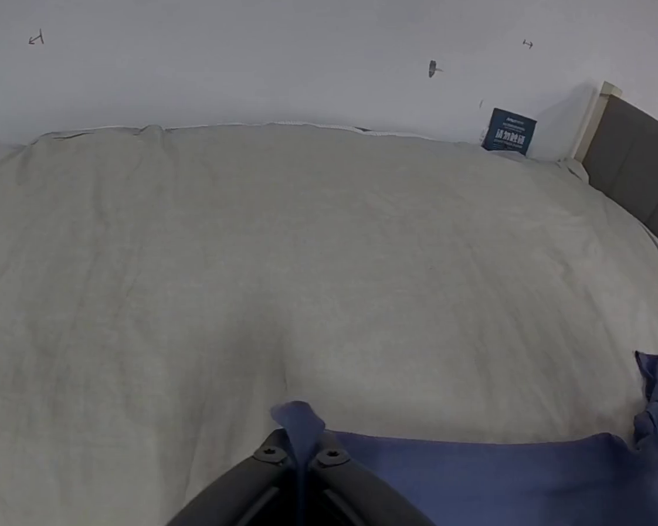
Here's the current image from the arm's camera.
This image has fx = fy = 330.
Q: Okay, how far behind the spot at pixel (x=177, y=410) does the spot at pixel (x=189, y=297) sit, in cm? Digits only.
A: 8.4
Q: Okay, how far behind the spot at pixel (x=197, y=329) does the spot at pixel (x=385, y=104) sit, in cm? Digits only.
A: 51.6
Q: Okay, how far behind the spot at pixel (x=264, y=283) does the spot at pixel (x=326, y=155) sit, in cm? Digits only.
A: 26.9
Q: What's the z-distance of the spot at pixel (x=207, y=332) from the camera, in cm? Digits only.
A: 27.2
